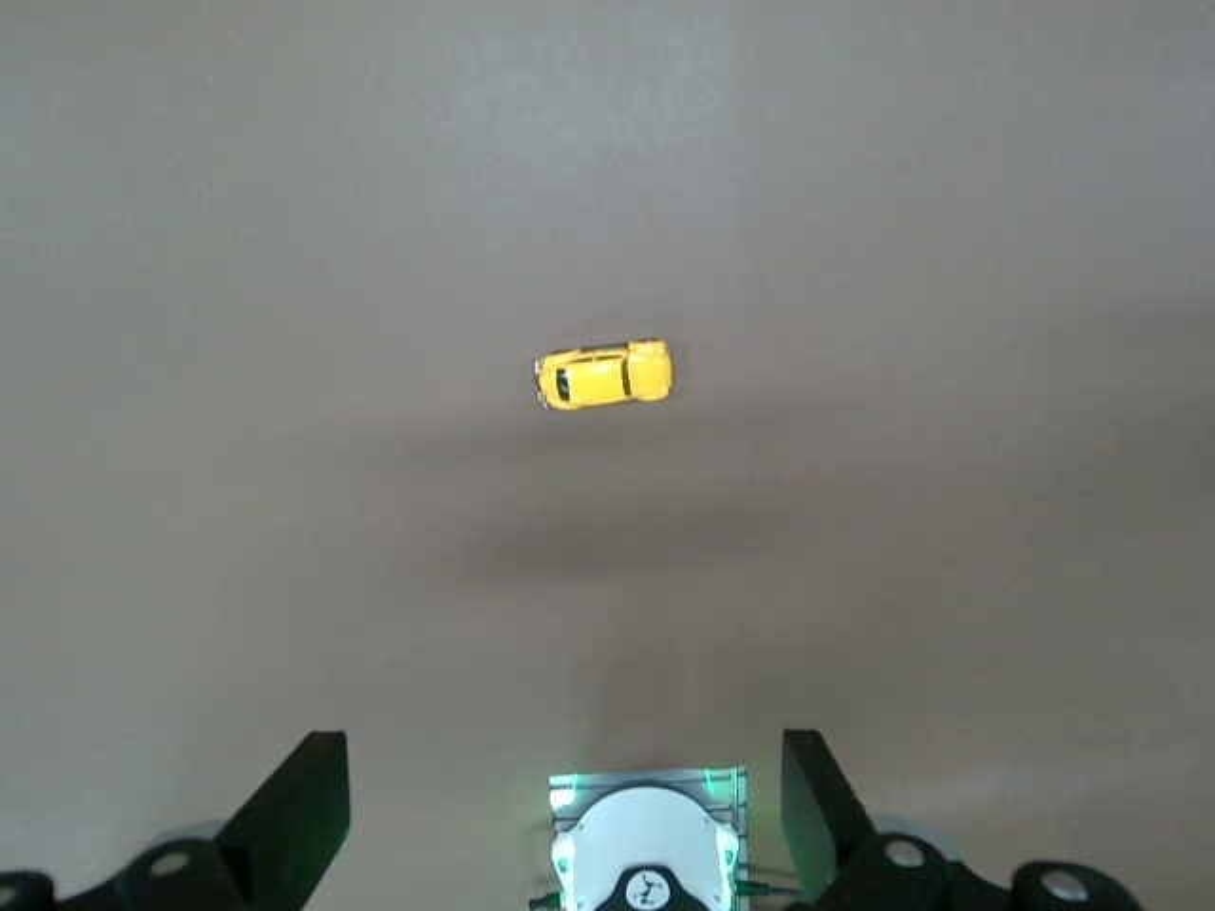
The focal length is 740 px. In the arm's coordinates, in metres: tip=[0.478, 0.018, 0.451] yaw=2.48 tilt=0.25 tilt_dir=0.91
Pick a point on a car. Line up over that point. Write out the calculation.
Car: at (627, 371)
Going straight down, the gripper lands at: (598, 361)
Error right in the picture ≈ 0.022 m
Error up in the picture ≈ -0.007 m
Picture right, in the arm's axes = (cos(yaw), sin(yaw)) = (cos(2.48), sin(2.48)) = (-0.789, 0.614)
Picture up, in the arm's axes = (-sin(yaw), cos(yaw)) = (-0.614, -0.789)
Move = error right · picture right + error up · picture up = 0.022 · (-0.789, 0.614) + (-0.007) · (-0.614, -0.789) = (-0.013, 0.019) m
New position = tip + move = (0.478, 0.018) + (-0.013, 0.019) = (0.465, 0.037) m
Distance to move = √((-0.013)² + 0.019²) = 0.023 m
Lined up already (within 0.02 m)? 0.023 ≥ 0.02, so no
